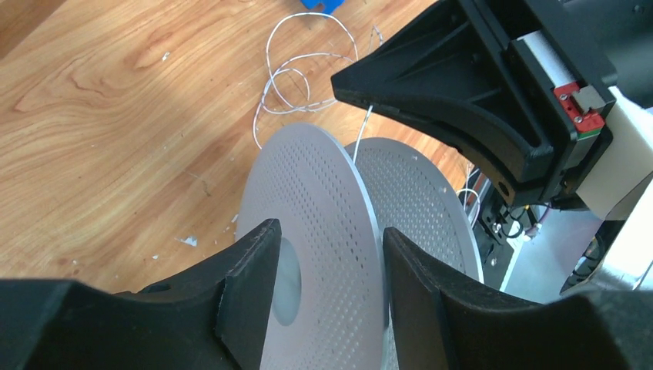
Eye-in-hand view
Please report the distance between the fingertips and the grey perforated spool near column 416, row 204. roughly 0.070 meters
